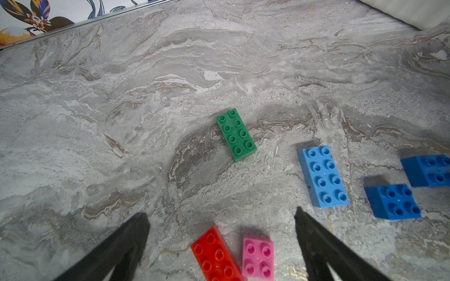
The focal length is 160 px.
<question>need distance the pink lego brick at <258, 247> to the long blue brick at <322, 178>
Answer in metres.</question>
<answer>0.101 m</answer>
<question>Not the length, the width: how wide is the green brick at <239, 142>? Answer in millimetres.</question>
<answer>31 mm</answer>
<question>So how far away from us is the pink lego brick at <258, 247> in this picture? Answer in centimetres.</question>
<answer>16.5 cm</answer>
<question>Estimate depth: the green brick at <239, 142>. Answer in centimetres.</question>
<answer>20.8 cm</answer>
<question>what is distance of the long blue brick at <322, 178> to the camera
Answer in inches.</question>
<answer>7.1 in</answer>
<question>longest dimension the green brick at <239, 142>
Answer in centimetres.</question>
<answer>6.5 cm</answer>
